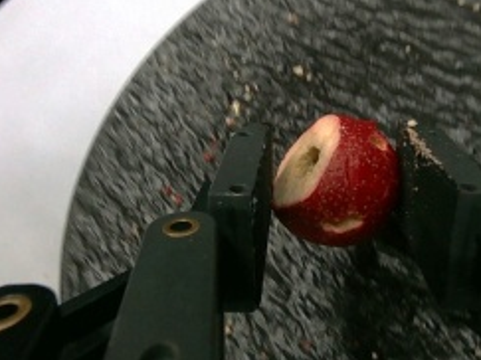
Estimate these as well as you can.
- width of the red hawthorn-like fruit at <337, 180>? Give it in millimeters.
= 26
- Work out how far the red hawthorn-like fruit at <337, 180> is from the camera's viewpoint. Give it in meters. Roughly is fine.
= 0.09
